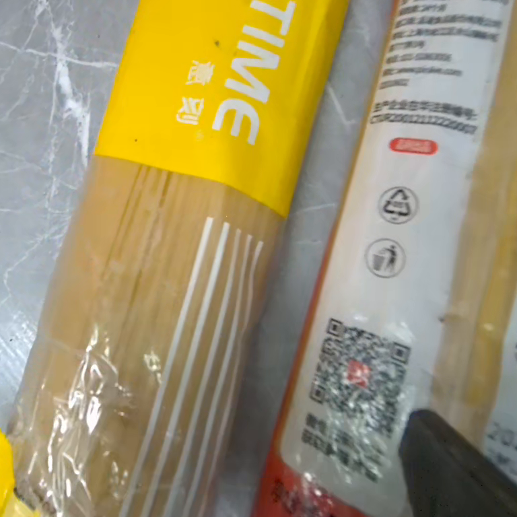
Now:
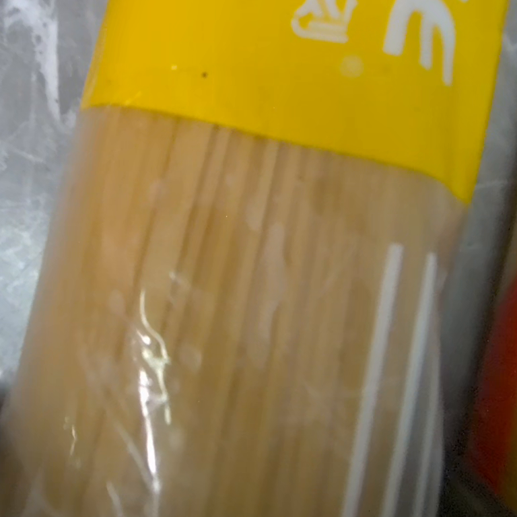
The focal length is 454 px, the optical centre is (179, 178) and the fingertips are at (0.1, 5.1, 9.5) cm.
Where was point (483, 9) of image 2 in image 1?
[281, 106]
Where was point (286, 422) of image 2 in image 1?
[156, 297]
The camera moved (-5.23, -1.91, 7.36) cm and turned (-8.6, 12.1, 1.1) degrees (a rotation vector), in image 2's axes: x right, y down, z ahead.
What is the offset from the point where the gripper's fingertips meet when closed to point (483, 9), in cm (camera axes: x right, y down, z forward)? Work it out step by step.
Same point in image 1: (281, 106)
Lens distortion: small
With the camera's turn undone = (281, 106) rotated by (8.6, -12.1, -1.1) degrees = (183, 35)
Shift in x = 183 - 483 = -300 px
Pixels from centre = 183 - 179 = 4 px
Depth = (focal length · move right - pixels from centre · move ahead) / shift = (454 · (-5.23) - 4 · 7.36) / (-300) = (-2374.42 - 29.44) / (-300) = -2403.86 / (-300) = 8.0 cm
Right of the camera ≈ 5.4 cm
Down from the camera ≈ -2.8 cm
Offset = (right, down, depth) - fingertips = (5.4, -2.8, 8.0) - (0.1, 5.1, 9.5) = (5.3, -7.9, -1.5) cm
Would closing now pinch that exact spot? no
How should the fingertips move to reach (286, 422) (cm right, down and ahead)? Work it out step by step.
Same point in image 1: (156, 297)
Lens distortion: small
With the camera's turn undone = (156, 297) rotated by (8.6, -12.1, -1.1) degrees = (61, 230)
Shift in x = 61 - 286 = -225 px
Pixels from centre = 61 - 179 = -118 px
Depth = (focal length · move right - pixels from centre · move ahead) / shift = (454 · (-5.23) - (-118) · 7.36) / (-225) = (-2374.42 - (-868.48)) / (-225) = -1505.94 / (-225) = 6.7 cm
Right of the camera ≈ 1.6 cm
Down from the camera ≈ 3.3 cm
Offset = (right, down, depth) - fingertips = (1.6, 3.3, 6.7) - (0.1, 5.1, 9.5) = (1.5, -1.8, -2.8) cm
Would closing now pinch that exact spot? no
